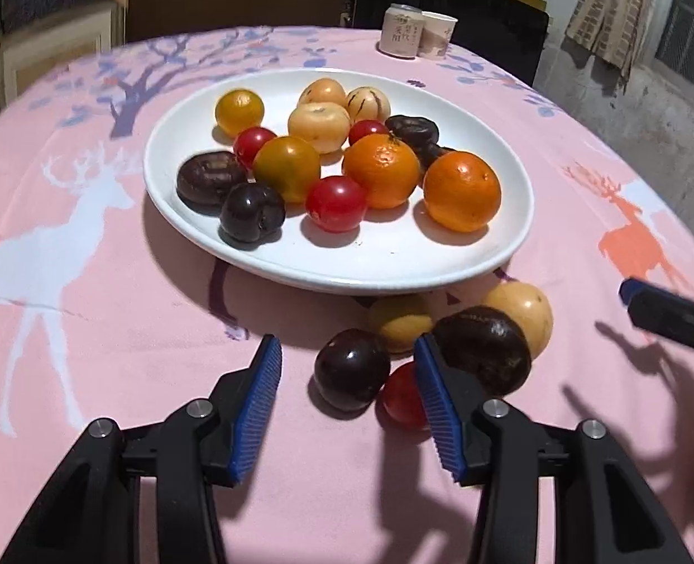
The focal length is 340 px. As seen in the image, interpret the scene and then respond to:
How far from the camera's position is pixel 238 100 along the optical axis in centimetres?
20.8

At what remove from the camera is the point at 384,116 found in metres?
0.249

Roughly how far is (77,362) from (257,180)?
133 mm

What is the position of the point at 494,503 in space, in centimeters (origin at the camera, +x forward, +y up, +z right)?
(5.1, -4.3, 2.8)

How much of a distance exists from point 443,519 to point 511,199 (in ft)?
0.615

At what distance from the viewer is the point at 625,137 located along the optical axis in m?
1.034

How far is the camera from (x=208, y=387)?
5.19 inches

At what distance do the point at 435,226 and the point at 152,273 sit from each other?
0.536 ft

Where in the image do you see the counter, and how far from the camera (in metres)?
(89, 338), 0.130 metres

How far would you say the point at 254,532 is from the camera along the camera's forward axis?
9.9cm

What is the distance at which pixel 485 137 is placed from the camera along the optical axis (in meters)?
0.246

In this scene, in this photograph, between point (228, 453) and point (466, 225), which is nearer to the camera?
point (228, 453)

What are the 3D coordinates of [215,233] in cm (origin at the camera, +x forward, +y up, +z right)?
(16.3, 2.4, -6.6)

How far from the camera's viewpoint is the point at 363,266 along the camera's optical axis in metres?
0.173

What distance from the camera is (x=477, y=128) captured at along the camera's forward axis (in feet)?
0.827

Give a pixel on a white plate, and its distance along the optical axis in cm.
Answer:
[511, 204], 20.0 cm

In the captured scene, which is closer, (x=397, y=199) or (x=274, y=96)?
(x=397, y=199)

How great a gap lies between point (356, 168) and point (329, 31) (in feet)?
1.700

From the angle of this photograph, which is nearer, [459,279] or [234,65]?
[459,279]
